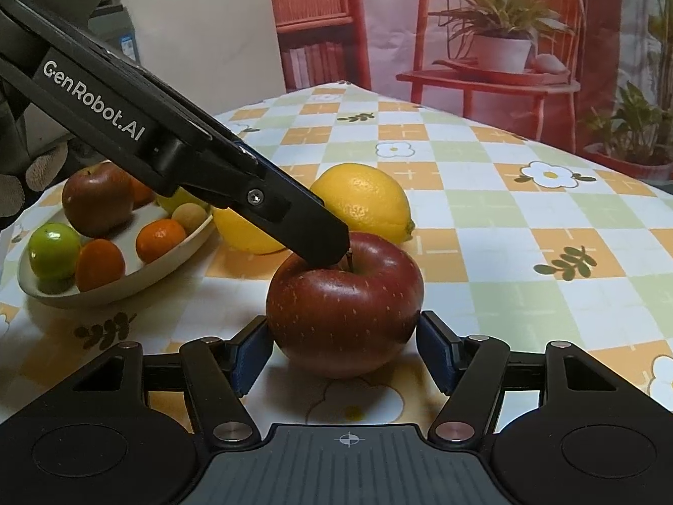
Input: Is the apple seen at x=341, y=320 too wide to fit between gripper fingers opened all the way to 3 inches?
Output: No.
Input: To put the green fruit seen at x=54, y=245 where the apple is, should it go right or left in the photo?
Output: right
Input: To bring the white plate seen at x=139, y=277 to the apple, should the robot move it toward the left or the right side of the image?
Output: right
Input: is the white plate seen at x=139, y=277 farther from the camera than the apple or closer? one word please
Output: farther
